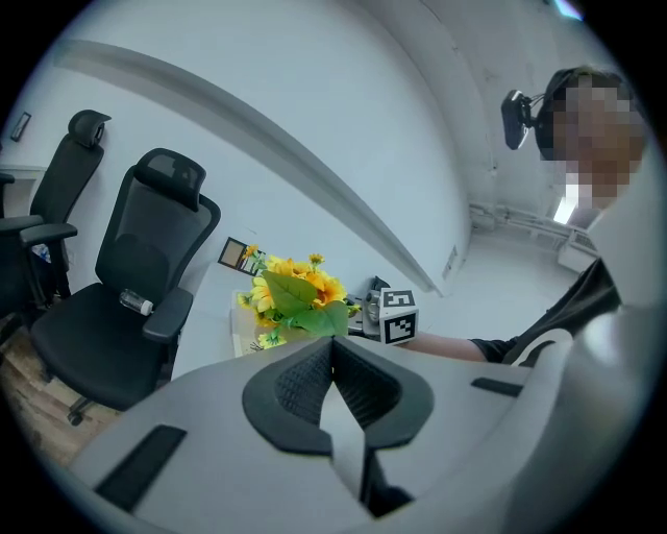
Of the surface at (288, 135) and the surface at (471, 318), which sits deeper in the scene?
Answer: The surface at (471, 318)
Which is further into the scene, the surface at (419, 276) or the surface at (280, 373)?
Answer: The surface at (419, 276)
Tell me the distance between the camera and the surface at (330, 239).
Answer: 107.6 cm
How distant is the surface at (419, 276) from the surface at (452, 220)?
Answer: 94.1 cm
